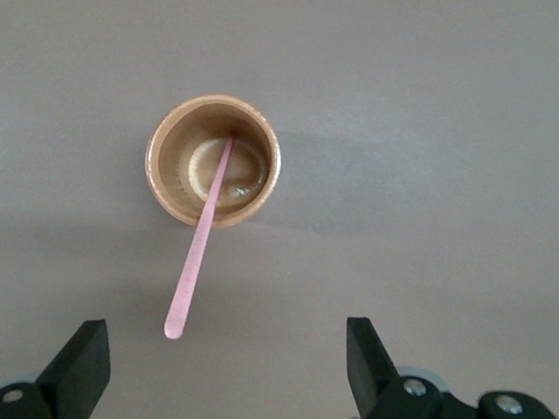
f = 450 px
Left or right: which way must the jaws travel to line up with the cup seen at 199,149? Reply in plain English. The cup seen at 199,149? left.
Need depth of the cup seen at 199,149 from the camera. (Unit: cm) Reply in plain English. The depth is 38.3 centimetres.
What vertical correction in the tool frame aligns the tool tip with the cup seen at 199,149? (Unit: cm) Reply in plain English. Go 5.0 centimetres up.
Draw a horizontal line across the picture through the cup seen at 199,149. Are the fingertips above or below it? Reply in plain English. In the picture, the fingertips are below the cup seen at 199,149.
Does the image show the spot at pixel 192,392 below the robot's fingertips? Yes.
